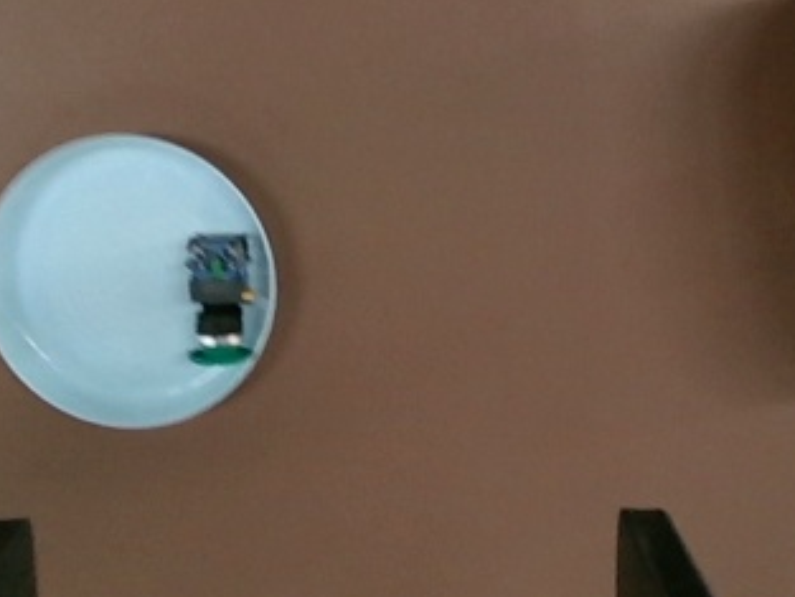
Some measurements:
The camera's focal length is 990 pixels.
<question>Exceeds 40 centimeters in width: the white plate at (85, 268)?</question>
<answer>No</answer>
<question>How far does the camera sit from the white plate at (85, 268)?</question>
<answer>Approximately 61.9 centimeters</answer>
